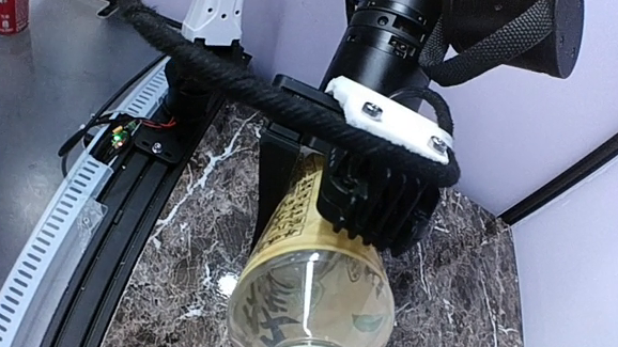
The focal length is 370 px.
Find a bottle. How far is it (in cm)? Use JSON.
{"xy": [311, 306], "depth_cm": 10.9}
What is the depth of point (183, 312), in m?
0.382
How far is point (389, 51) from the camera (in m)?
0.166
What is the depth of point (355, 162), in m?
0.103
